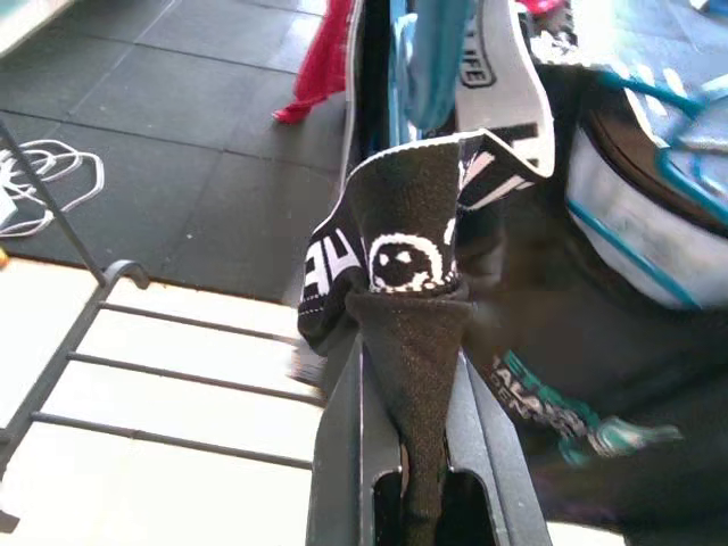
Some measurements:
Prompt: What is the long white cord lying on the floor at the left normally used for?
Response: A cord like that is normally used to carry electrical power or a signal to a device.

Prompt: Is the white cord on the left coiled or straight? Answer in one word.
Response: Coiled

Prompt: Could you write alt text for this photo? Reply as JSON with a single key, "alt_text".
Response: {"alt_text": "A gripper holding a piece of dark fabric with a patterned band, with more clothing, a metal rack and a tiled floor in view."}

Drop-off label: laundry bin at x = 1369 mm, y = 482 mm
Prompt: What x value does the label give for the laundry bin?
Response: The label gives an x value of 1369 mm for the laundry bin.

Prompt: For this image, determine the depth of the black fabric at [404, 272]. Reply in plain English.
Response: Around 0.075 meters.

